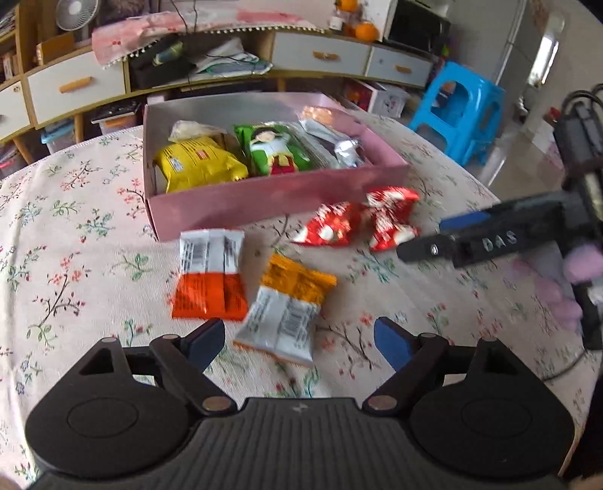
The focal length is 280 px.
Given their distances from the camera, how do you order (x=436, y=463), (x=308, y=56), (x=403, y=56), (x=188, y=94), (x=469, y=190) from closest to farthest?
(x=436, y=463), (x=469, y=190), (x=188, y=94), (x=308, y=56), (x=403, y=56)

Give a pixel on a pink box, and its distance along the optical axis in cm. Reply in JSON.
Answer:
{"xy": [264, 205], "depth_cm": 22.4}

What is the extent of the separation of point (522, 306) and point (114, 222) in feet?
1.33

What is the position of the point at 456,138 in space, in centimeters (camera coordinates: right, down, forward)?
(72.7, -54.3, 106.4)

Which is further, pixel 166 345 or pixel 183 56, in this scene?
pixel 183 56

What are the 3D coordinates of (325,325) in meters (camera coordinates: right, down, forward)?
(0.018, 0.047, 0.186)

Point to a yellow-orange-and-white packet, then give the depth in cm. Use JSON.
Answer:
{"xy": [286, 305], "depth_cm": 17.8}

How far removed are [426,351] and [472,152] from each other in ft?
4.53

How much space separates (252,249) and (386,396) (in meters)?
0.17

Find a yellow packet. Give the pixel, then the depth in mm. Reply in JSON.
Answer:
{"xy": [200, 166], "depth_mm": 196}

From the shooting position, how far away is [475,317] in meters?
0.21

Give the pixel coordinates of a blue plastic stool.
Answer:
(460, 109)

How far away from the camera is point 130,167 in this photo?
256mm

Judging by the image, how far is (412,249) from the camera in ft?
0.67

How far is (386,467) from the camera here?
0.129ft

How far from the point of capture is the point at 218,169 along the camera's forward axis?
0.661 ft

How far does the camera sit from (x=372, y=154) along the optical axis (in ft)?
1.02

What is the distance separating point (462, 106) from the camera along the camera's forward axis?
48.10 inches

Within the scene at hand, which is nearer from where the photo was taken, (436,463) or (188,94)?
(436,463)

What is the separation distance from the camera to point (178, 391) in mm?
64

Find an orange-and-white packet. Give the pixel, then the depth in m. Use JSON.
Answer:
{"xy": [209, 275], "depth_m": 0.180}

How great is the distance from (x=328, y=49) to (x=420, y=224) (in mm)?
1050

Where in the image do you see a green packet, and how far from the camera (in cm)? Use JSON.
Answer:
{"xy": [275, 149], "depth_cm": 23.0}
